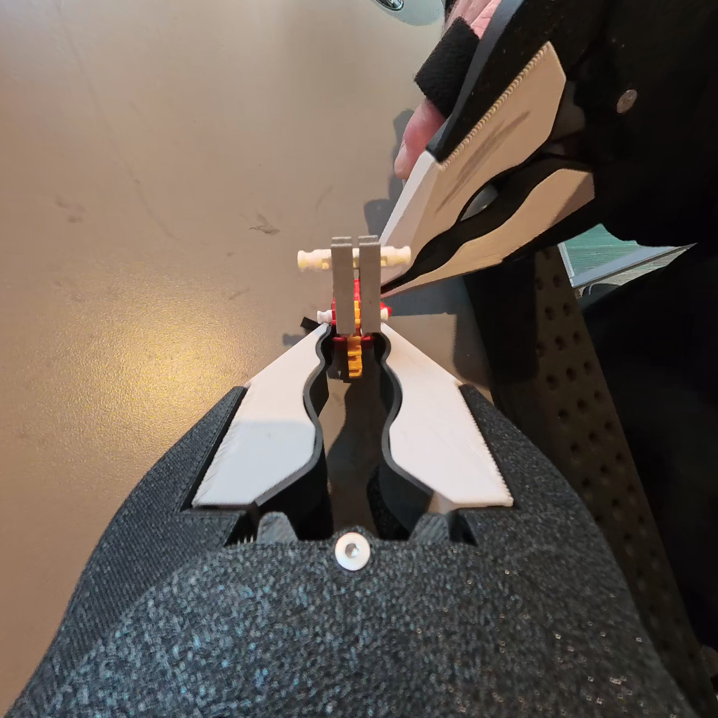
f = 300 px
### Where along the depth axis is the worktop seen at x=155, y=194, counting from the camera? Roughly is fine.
13 cm

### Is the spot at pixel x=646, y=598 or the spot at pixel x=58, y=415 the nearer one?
the spot at pixel x=58, y=415

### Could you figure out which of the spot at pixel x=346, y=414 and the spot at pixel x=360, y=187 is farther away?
the spot at pixel x=360, y=187

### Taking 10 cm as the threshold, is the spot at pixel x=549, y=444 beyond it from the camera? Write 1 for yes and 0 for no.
1

